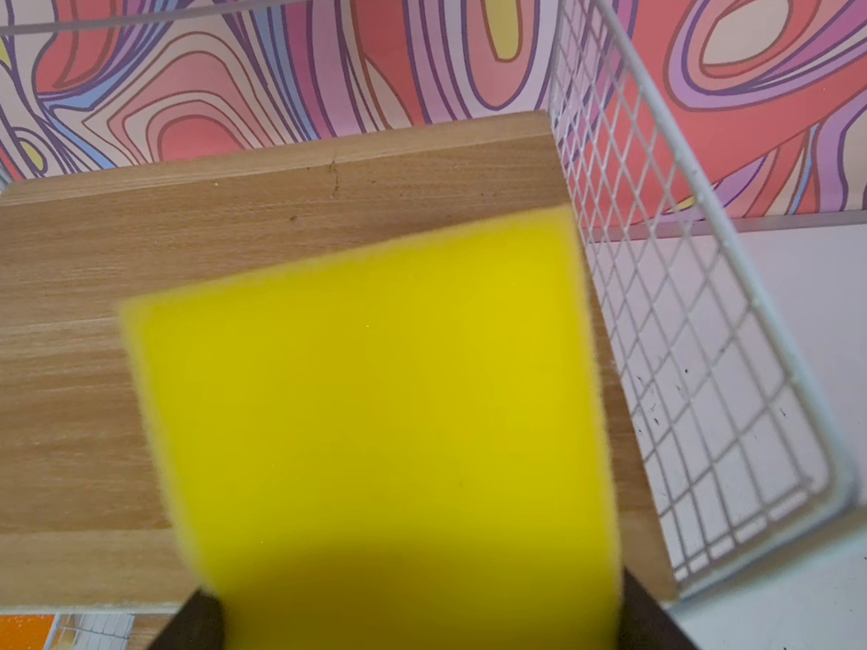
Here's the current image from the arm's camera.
Relative to the jaws and in their own frame, the smooth bright yellow sponge is 0.2in to the left, 0.9in up and 0.4in back.
